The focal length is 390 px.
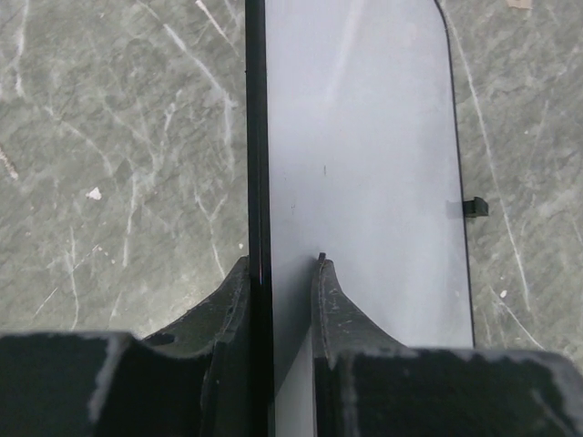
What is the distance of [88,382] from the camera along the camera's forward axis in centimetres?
3.2

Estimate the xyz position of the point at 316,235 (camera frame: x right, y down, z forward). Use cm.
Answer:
(1.0, 0.6, 14.8)

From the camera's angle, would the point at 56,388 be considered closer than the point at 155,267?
Yes

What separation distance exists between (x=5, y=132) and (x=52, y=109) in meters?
0.044

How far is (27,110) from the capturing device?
1.161 feet

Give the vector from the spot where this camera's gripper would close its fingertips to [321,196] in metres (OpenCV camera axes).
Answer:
(0.013, -0.027, 0.006)

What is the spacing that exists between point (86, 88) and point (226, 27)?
5.58 inches

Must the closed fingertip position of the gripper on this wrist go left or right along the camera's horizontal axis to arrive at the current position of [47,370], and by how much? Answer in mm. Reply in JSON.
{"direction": "left", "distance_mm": 19}

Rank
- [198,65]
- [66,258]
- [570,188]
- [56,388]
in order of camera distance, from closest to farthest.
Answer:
[56,388], [66,258], [198,65], [570,188]

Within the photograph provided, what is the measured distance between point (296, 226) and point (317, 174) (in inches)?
1.11

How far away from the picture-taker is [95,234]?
349 mm

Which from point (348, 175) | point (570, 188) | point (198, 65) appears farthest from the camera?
point (570, 188)

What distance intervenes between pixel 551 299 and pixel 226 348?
42.8 centimetres

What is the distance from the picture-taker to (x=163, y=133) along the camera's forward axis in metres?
0.365

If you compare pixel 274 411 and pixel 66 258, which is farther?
pixel 66 258

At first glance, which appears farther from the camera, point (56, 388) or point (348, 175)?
point (348, 175)

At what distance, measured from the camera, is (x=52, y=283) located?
13.41 inches

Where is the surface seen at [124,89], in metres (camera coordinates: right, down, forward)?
(-0.153, -0.118, 0.365)

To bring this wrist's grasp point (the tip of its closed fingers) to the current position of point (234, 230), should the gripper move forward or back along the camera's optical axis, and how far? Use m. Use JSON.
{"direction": "forward", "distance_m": 0.213}

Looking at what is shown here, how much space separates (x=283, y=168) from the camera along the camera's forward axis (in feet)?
0.441

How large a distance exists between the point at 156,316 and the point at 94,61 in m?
0.239

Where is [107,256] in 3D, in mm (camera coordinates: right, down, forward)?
(-160, 33, 348)

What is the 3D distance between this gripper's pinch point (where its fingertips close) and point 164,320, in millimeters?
238

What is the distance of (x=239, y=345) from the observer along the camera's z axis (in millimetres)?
74

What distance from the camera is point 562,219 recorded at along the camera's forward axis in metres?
0.399

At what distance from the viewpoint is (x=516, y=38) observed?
1.366 feet

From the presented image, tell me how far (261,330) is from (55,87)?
35.2cm
